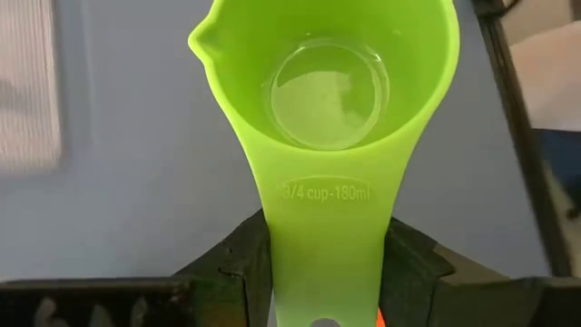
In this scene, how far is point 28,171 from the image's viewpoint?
0.673ft

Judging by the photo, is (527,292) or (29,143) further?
(29,143)

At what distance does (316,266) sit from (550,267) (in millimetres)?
229

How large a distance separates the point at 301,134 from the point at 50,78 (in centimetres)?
21.1

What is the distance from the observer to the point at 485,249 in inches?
8.51

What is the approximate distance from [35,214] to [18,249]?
0.025m

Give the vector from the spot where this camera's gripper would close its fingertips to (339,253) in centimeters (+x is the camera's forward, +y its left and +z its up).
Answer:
(-2.4, -0.3, -0.6)

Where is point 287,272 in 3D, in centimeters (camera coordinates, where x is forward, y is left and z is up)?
(9.0, 0.2, -3.2)

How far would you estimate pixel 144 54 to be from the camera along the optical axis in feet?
0.723

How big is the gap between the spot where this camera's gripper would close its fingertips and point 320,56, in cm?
6.3

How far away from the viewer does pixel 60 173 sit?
0.677 ft

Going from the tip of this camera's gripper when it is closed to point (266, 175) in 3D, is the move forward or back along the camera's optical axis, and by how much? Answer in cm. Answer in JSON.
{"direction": "back", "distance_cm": 2.6}

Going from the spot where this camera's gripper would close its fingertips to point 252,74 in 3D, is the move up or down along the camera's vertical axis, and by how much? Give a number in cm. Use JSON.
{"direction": "up", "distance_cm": 5.3}

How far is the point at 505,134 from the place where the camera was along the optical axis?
228 mm

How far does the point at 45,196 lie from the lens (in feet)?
0.669

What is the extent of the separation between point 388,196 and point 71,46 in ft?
0.839

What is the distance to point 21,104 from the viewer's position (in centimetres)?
21.0

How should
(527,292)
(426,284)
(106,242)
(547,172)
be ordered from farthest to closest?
(547,172)
(106,242)
(426,284)
(527,292)

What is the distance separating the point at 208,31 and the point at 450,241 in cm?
21.4

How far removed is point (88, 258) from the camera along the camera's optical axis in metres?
0.201

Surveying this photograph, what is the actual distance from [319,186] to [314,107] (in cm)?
4.7

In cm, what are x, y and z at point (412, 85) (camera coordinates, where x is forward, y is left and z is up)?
(9.9, -4.0, 2.7)

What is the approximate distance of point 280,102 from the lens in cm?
11.9

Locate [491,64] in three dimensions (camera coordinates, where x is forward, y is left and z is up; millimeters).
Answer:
(235, -160, 83)

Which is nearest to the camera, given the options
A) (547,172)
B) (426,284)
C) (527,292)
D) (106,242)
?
(527,292)

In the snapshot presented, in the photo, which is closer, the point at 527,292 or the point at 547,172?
the point at 527,292
